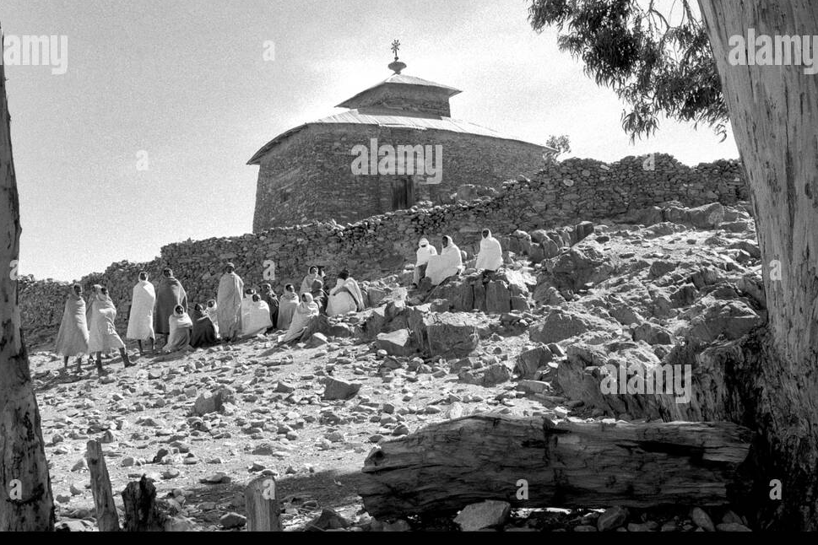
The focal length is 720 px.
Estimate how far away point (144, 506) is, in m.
3.406
